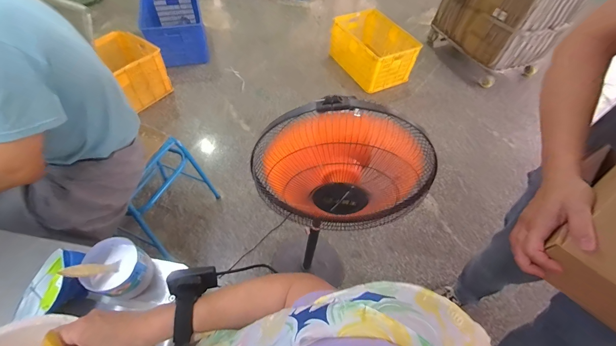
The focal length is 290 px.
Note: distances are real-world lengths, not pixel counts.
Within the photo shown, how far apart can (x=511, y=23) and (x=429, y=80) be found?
0.642 meters

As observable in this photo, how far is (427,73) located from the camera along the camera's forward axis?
2.502 m

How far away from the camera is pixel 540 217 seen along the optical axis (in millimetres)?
438

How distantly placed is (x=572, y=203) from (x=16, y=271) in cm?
105.9

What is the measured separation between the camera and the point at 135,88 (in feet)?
6.136

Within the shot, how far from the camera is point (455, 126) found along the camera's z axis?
2074mm

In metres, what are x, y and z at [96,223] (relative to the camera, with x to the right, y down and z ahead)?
(-0.667, 0.161, 0.918)

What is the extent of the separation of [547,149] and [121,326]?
0.689 m

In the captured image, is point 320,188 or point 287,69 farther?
point 287,69

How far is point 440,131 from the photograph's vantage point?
6.643 feet

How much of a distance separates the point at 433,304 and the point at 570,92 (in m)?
0.485

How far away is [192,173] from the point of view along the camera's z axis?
64.78 inches

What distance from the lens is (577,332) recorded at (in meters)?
0.769

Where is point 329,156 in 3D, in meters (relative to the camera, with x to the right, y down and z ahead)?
(0.037, -0.029, 0.509)

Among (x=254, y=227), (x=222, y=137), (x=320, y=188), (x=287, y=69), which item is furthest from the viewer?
(x=287, y=69)

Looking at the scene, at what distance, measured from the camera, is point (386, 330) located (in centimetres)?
22.0

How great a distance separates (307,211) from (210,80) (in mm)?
2002

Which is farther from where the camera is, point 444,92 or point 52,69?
point 444,92

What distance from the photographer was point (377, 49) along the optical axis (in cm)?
254.0

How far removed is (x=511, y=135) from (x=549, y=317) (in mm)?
1716

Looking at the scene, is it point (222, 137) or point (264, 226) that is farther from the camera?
point (222, 137)

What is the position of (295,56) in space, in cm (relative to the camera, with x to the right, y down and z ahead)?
(-11.6, -107.4, 267.4)

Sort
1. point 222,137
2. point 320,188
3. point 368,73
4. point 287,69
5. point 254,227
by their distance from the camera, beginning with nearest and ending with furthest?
point 320,188
point 254,227
point 222,137
point 368,73
point 287,69
